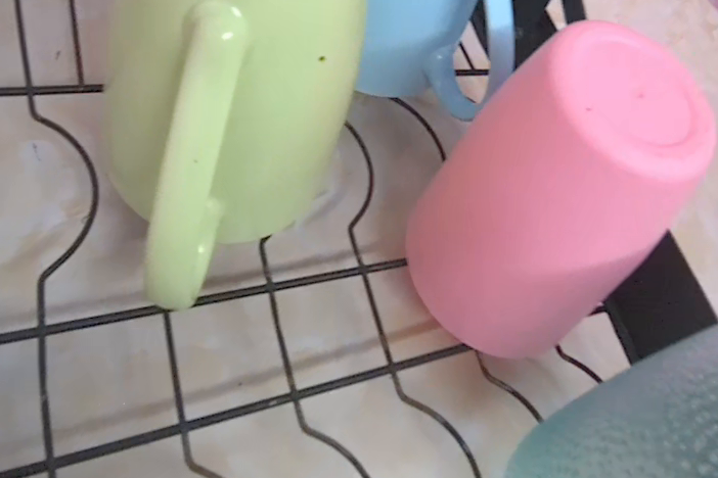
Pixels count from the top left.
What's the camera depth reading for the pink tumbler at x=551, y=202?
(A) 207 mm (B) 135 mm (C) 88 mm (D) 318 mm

(A)

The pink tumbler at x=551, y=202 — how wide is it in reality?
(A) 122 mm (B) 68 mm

(B)

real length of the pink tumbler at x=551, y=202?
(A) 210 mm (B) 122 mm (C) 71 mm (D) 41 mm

(B)

